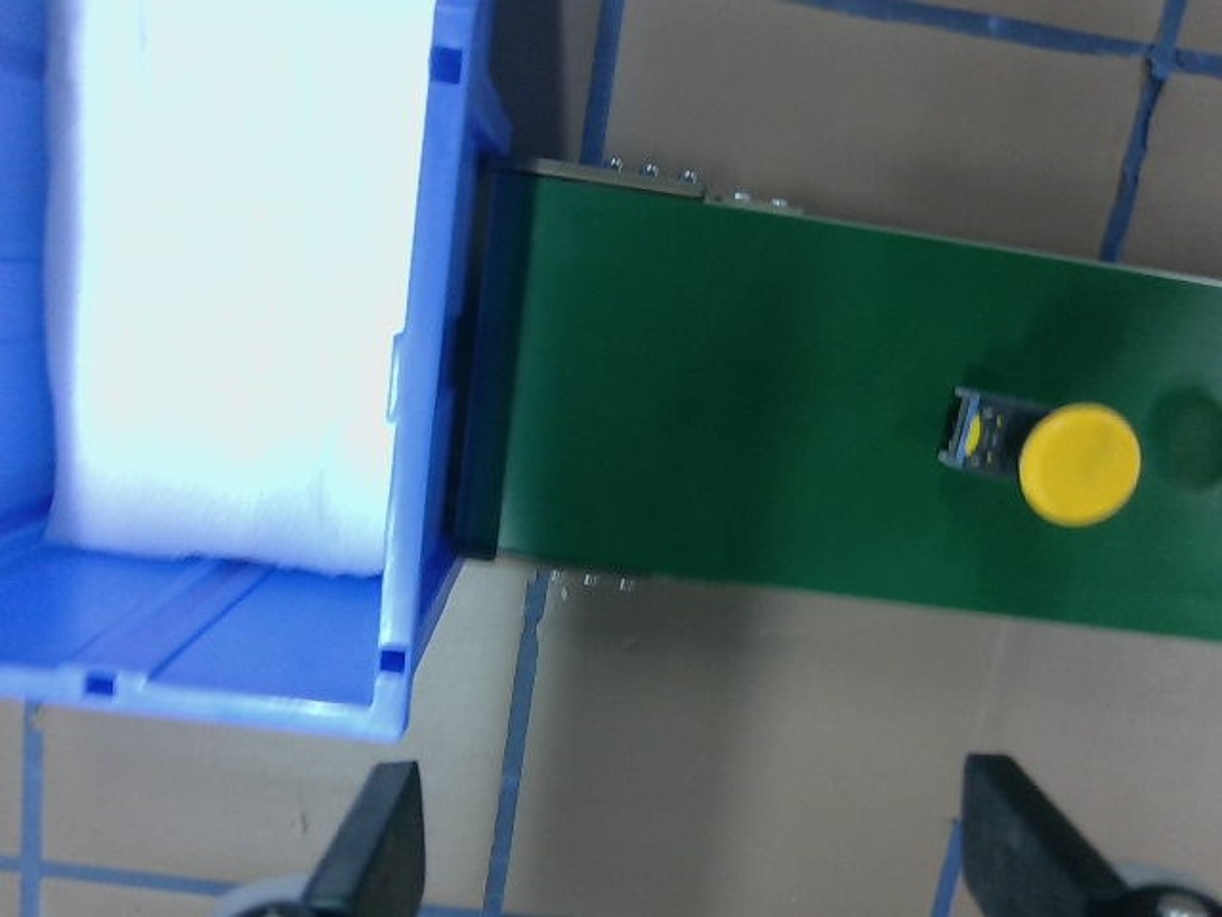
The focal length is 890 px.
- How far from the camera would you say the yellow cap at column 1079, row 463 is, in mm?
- approx. 305 millimeters
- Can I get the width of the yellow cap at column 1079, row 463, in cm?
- approx. 4.1 centimeters
